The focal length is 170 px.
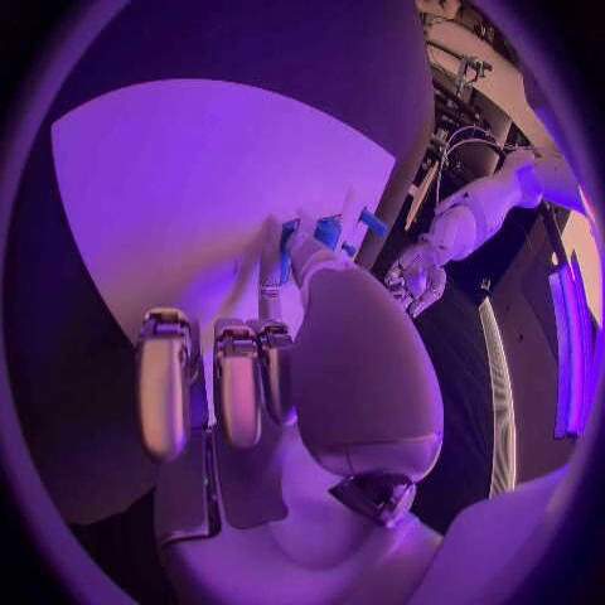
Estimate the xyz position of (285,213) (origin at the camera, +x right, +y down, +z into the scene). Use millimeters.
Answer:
(-11, -57, 131)

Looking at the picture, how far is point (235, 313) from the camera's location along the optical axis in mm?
148

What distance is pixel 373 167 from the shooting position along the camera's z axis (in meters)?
0.209

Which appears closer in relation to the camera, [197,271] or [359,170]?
[197,271]

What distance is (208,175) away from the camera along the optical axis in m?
0.070

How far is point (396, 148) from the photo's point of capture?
24.0cm

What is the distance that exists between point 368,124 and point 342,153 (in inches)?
2.23

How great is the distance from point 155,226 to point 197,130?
0.040 meters

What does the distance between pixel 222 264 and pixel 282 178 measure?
0.064 m

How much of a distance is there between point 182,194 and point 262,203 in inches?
2.17

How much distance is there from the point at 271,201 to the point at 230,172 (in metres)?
0.039

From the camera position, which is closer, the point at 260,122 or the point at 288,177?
the point at 260,122

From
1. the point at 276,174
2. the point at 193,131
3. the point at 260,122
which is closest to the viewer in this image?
the point at 193,131

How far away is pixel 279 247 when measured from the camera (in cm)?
13.4

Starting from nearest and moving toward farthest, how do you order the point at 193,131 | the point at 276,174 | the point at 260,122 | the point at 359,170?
the point at 193,131 → the point at 260,122 → the point at 276,174 → the point at 359,170

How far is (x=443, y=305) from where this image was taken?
140.4 centimetres

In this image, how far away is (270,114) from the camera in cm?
7.3

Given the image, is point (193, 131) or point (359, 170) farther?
point (359, 170)

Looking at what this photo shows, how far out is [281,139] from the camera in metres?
0.088

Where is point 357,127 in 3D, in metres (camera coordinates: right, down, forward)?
(0.059, -0.141, 0.133)

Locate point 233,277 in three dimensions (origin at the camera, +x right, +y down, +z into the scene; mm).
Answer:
(-49, -14, 125)

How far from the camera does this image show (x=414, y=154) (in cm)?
35.1

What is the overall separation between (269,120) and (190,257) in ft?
0.255
